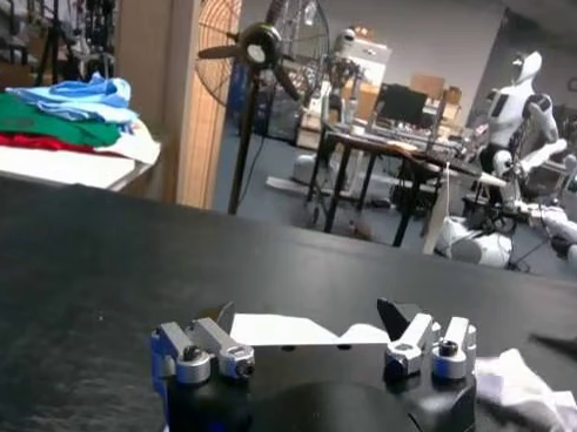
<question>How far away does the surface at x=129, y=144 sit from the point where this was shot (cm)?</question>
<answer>82.9 cm.</answer>
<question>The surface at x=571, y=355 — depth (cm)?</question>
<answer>44.3 cm.</answer>
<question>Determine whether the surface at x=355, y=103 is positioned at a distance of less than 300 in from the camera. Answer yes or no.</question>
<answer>Yes.</answer>
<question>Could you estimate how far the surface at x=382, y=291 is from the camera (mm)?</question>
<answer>492 mm.</answer>
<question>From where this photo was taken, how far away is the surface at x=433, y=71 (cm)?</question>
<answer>699.9 cm.</answer>
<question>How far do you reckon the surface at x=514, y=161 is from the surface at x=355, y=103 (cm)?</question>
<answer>199.1 cm.</answer>
